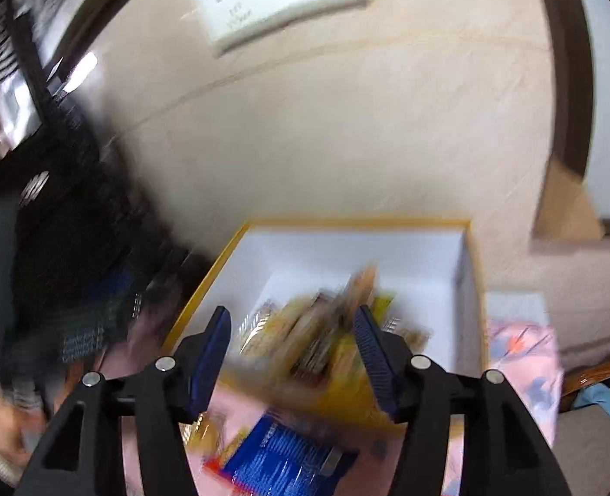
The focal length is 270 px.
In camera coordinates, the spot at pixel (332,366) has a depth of 11 in.
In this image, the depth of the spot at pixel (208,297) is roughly 13 in.
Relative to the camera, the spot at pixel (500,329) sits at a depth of 11 in.
